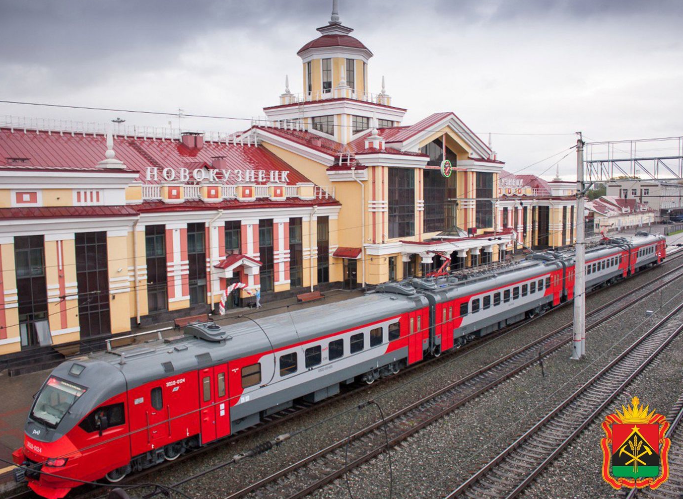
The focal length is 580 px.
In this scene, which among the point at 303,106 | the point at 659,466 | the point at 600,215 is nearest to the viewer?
the point at 659,466

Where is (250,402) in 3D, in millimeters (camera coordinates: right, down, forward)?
(-2388, 4007, 15164)

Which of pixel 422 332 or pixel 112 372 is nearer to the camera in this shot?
pixel 112 372

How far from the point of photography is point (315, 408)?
57.2 ft

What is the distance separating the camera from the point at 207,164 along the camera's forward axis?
109 feet

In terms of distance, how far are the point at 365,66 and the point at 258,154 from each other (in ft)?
37.2

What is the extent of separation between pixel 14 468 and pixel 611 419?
1307 centimetres

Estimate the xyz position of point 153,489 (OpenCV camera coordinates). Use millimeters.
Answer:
(-4147, 5291, 12724)

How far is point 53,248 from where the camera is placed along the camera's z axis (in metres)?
22.5

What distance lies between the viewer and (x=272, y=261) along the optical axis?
33258 millimetres

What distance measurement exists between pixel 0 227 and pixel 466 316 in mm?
18084

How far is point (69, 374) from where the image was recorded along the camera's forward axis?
41.5 ft

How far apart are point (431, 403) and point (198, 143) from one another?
82.3ft

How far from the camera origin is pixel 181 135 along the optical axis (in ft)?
120

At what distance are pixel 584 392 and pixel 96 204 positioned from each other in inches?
786

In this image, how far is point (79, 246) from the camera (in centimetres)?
2341

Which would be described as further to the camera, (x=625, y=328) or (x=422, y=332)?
(x=625, y=328)

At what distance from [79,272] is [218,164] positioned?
501 inches

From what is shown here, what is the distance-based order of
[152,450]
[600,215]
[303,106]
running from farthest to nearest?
[600,215]
[303,106]
[152,450]

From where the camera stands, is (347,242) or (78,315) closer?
(78,315)

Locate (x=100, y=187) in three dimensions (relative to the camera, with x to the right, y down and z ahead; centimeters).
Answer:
(-1005, -258, 2406)

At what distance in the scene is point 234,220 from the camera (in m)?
31.0

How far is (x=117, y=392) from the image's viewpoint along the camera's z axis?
12.3 m
